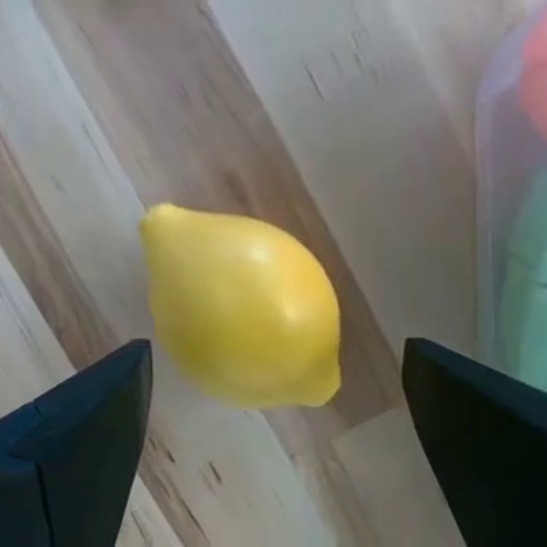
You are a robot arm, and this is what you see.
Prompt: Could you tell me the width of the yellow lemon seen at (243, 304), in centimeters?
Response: around 4.6 cm

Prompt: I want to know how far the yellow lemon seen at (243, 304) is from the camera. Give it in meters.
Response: around 0.109 m

